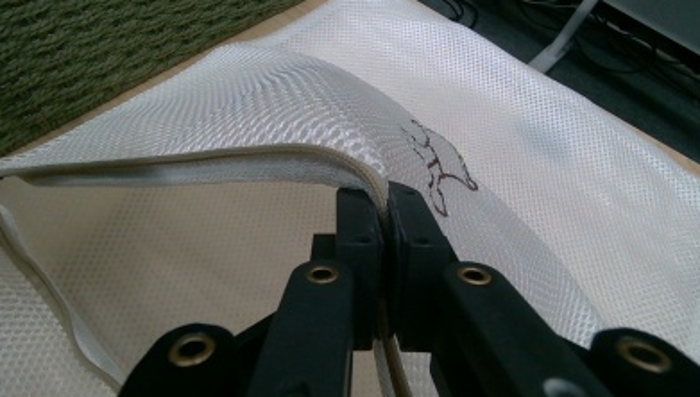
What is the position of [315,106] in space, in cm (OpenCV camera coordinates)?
(-1.3, -3.5, 14.8)

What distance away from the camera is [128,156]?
13.3 cm

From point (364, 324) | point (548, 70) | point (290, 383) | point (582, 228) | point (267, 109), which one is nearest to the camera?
point (290, 383)

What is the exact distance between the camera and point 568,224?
0.286 meters

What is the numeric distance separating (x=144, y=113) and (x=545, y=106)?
30.9 centimetres

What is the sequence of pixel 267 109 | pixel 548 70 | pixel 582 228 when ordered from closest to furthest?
pixel 267 109, pixel 582 228, pixel 548 70

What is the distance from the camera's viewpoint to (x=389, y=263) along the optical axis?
9.1cm

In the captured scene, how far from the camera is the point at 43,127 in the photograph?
25.4 cm

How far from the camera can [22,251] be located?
213 mm

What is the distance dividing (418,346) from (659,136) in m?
1.700

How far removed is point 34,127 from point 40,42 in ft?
0.195

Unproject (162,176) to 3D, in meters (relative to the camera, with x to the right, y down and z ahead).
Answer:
(-0.067, -0.008, 0.137)

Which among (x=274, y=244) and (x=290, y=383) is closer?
(x=290, y=383)

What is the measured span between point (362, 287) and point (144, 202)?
0.209 meters

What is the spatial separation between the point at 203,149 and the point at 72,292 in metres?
0.150

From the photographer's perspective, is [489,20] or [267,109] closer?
[267,109]

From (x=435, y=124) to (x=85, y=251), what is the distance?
0.259 m

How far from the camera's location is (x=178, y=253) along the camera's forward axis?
22.9 cm

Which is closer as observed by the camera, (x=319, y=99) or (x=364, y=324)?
(x=364, y=324)

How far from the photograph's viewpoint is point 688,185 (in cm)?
31.5

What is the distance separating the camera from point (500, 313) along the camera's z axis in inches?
2.47

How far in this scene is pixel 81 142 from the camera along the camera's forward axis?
153mm

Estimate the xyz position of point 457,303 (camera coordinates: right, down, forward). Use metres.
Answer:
(0.018, 0.018, 0.067)
